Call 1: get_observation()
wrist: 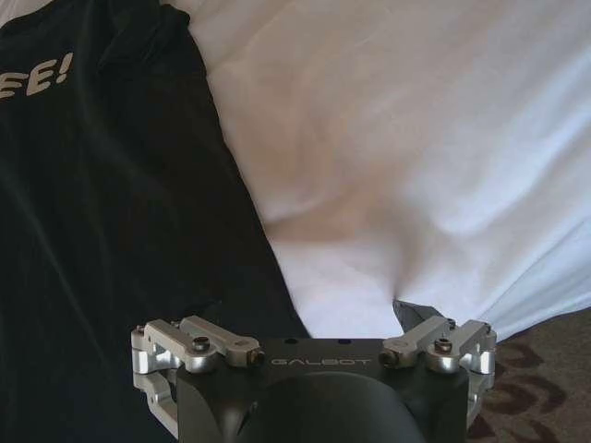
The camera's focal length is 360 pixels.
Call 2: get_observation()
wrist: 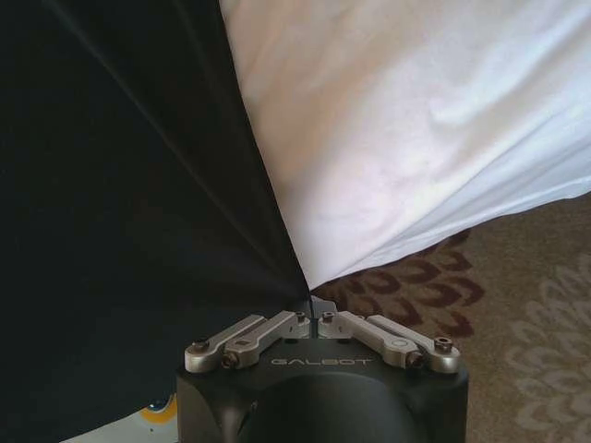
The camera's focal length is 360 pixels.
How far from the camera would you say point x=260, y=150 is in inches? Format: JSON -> {"answer_in": 10.1}
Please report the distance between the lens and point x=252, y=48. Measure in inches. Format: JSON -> {"answer_in": 9.7}
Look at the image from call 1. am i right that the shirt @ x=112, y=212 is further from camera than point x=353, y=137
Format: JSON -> {"answer": true}
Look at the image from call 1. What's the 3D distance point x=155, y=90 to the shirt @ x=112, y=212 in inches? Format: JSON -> {"answer_in": 3.9}
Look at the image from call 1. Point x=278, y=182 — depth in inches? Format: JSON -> {"answer_in": 9.1}
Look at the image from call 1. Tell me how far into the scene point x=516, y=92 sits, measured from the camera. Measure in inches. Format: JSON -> {"answer_in": 7.6}
